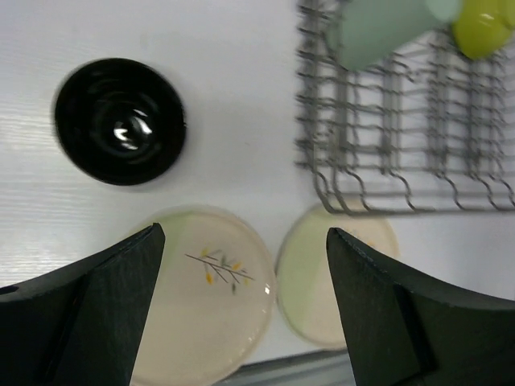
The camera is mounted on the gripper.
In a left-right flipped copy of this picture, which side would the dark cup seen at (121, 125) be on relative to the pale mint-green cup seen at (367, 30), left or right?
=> Right
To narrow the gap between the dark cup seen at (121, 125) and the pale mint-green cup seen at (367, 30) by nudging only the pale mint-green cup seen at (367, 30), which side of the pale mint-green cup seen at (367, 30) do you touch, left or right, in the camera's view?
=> Right
